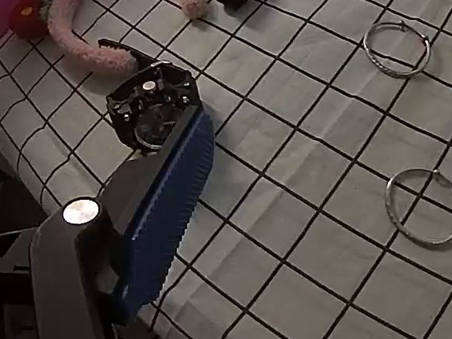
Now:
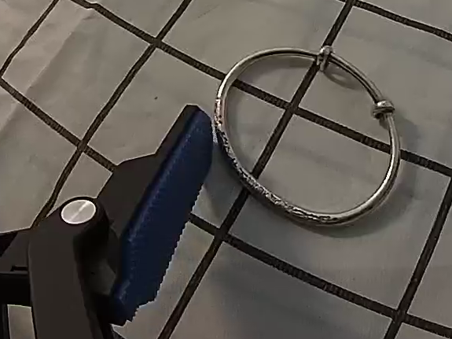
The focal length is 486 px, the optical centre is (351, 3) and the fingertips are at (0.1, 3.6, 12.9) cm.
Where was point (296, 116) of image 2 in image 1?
[421, 199]
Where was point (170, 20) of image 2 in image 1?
[361, 149]
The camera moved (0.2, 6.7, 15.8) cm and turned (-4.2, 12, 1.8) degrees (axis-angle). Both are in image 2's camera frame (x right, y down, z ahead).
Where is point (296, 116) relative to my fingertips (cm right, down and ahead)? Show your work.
Match in image 1: (421, 199)
Lens distortion: too large to triangulate
Depth by eye ~ 12.6 cm
Right of the camera = (x - centre x) * depth / focal length = (296 - 351) * 12.6 / 486 = -1.4 cm
Down from the camera = (y - centre y) * depth / focal length = (116 - 3) * 12.6 / 486 = 2.9 cm
From the fingertips = (right, down, depth) - fingertips = (-1.4, 2.9, 12.6) - (0.1, 3.6, 12.9) = (-1.5, -0.7, -0.3) cm
Is that point where the fingertips would close? yes
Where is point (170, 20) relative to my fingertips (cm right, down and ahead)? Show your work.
Match in image 1: (361, 149)
Lens distortion: too large to triangulate
Depth by eye ~ 14.4 cm
Right of the camera ~ -5.7 cm
Down from the camera ~ 0.5 cm
From the fingertips = (right, down, depth) - fingertips = (-5.7, 0.5, 14.4) - (0.1, 3.6, 12.9) = (-5.8, -3.1, 1.5) cm
Is that point where the fingertips would close? no
